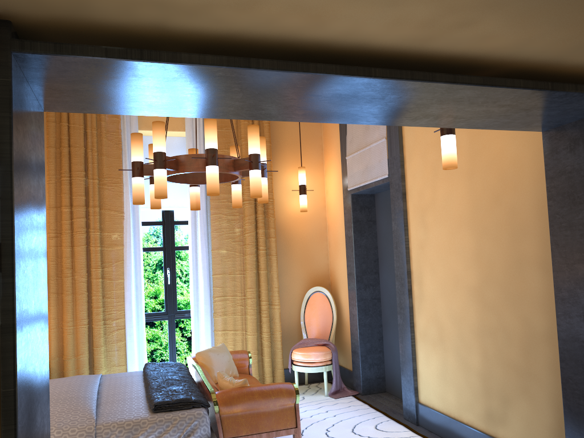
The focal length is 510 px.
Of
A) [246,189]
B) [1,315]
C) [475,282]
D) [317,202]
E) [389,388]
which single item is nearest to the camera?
[1,315]

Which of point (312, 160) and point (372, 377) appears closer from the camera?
point (372, 377)

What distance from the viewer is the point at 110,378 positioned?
430 centimetres

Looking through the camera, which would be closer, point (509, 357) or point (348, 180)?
point (509, 357)

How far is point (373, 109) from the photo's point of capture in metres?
2.15

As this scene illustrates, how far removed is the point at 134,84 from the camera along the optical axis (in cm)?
172

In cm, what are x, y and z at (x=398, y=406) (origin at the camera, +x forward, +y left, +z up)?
(495, -105, -173)

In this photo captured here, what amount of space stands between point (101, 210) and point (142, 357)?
1632 millimetres

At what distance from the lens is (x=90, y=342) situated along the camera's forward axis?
17.1 ft

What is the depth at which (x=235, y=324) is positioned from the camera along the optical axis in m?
5.70

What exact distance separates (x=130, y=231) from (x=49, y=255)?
32.4 inches

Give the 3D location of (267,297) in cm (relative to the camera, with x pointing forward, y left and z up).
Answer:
(575, 28, -78)

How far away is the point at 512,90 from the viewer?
198 centimetres

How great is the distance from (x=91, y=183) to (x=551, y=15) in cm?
471

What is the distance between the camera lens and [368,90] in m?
1.91

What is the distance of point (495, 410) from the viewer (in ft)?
11.4

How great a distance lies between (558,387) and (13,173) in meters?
2.99

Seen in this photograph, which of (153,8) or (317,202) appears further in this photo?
(317,202)

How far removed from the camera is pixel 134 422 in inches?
124

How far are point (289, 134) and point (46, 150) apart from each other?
2.71 m

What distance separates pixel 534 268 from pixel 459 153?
1.07 m

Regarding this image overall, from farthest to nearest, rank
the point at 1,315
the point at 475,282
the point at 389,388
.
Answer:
1. the point at 389,388
2. the point at 475,282
3. the point at 1,315

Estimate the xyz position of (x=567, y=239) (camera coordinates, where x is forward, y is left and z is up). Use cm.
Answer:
(260, -141, -5)
